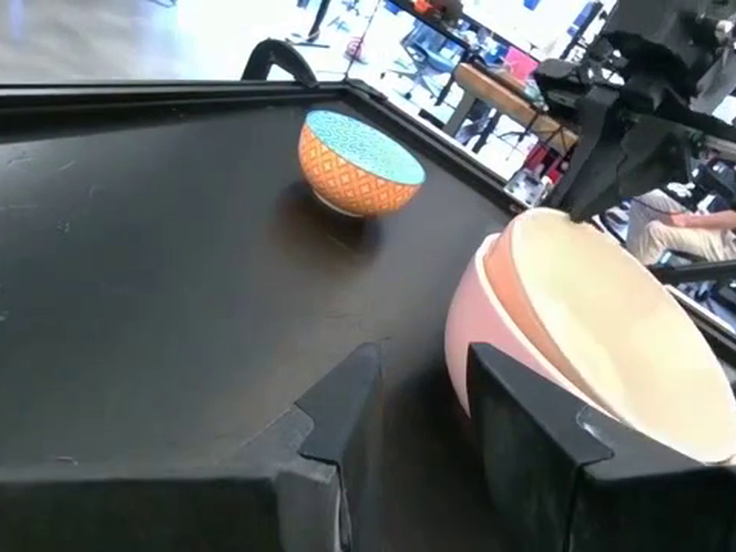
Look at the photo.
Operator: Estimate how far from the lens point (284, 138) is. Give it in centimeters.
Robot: 52.7cm
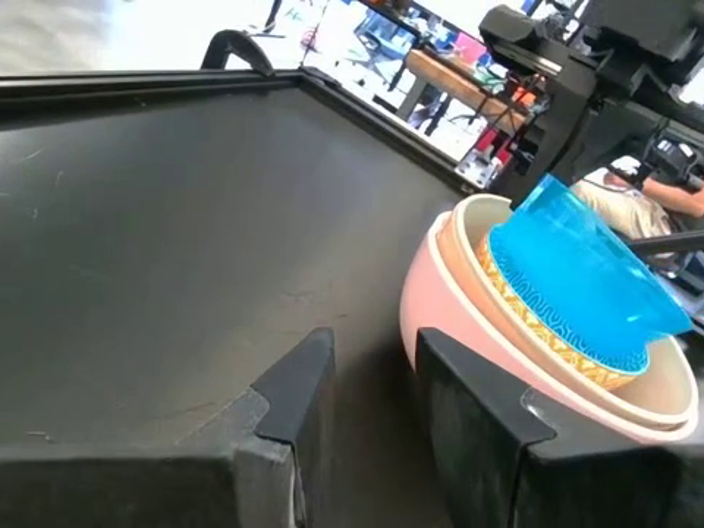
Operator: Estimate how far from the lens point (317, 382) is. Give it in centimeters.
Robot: 7.7cm
